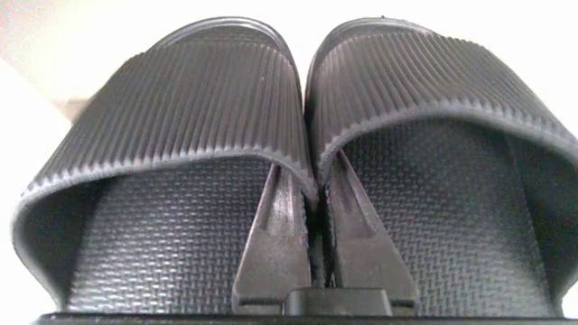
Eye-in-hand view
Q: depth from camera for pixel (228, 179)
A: 4.8 inches
